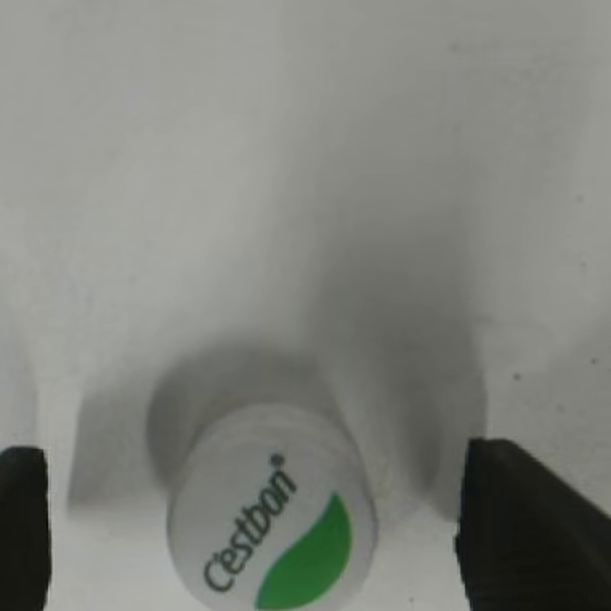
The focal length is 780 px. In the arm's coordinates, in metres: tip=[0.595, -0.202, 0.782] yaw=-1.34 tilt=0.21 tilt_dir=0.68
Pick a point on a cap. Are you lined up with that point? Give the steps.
Cap: pixel (271, 528)
Where the gripper would land: (257, 504)
Offset right in the image ≈ 0.003 m
Offset up in the image ≈ 0.003 m
Image right, in the arm's axes = (cos(yaw), sin(yaw)) = (cos(-1.34), sin(-1.34)) = (0.229, -0.973)
Image up, in the arm's axes = (-sin(yaw), cos(yaw)) = (0.973, 0.229)
Move = offset right * image right + offset up * image up = 0.003 * (0.229, -0.973) + 0.003 * (0.973, 0.229) = (0.004, -0.002) m
Goal = tip + move = (0.595, -0.202) + (0.004, -0.002) = (0.599, -0.204) m
Length of the move = sqrt(0.004^2 + (-0.002)^2) = 0.004 m
Lined up (within 0.02 m)? 0.004 < 0.02, so yes
